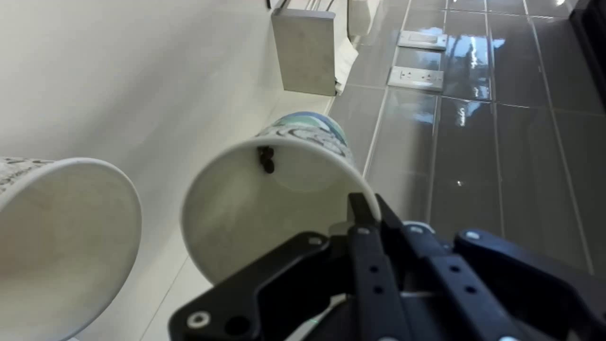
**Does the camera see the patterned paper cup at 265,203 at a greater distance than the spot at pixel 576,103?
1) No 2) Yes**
1) No

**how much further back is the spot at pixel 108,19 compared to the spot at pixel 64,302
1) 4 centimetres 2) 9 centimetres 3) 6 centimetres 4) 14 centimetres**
2) 9 centimetres

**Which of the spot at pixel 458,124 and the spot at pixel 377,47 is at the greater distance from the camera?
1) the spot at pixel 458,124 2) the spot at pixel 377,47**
2) the spot at pixel 377,47

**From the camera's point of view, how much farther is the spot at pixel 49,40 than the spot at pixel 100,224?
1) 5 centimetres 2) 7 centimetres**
1) 5 centimetres

